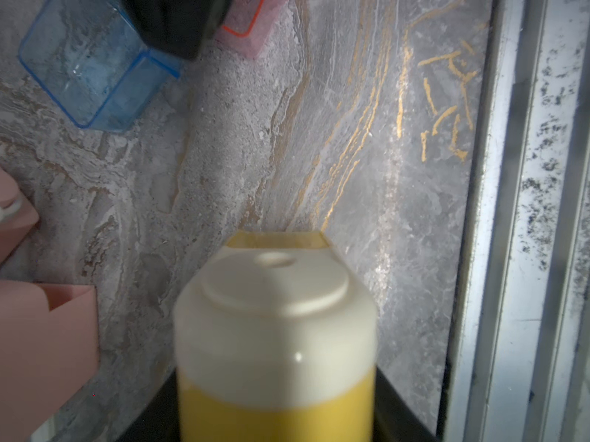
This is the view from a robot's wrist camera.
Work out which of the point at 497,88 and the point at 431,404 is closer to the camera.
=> The point at 497,88.
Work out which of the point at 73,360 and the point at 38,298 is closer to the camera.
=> The point at 38,298.
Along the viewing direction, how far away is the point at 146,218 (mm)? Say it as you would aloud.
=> One hundred forty-one millimetres.
